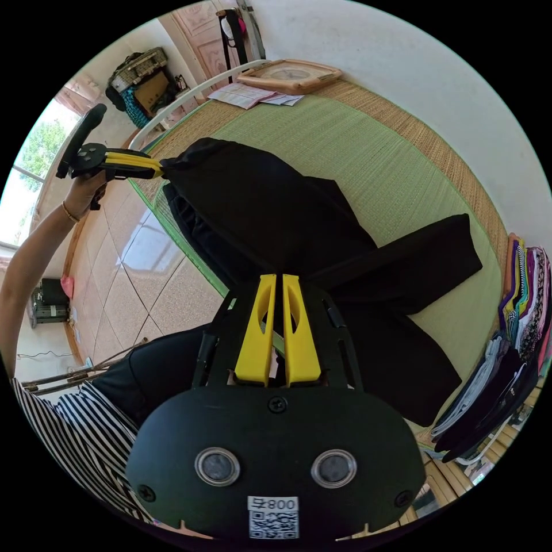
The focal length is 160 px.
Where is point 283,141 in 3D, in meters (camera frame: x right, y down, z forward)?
(0.022, -0.422, 0.377)

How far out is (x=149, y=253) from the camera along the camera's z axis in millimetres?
1073

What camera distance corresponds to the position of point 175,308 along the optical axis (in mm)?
997

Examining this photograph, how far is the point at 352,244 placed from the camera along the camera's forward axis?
0.32 metres

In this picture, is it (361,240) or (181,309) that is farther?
(181,309)

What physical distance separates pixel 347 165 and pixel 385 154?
0.16m

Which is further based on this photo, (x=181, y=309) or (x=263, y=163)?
(x=181, y=309)

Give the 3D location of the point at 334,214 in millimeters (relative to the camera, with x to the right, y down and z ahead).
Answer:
(132, -150, 330)

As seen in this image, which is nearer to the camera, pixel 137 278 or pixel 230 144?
pixel 230 144

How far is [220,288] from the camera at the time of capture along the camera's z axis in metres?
0.34

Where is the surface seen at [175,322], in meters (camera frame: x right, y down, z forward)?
(-0.718, 0.299, 0.989)

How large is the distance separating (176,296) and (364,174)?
4.004 feet

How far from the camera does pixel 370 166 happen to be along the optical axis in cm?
34.2

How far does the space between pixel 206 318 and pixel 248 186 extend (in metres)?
0.87

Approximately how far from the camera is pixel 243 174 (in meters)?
0.34

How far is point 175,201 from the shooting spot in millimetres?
372

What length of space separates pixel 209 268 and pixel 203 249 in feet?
0.16

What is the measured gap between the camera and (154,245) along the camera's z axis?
1.07 meters

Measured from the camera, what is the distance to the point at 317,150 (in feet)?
1.19

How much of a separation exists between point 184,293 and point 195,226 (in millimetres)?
794

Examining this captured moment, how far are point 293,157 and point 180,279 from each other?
101.6 cm
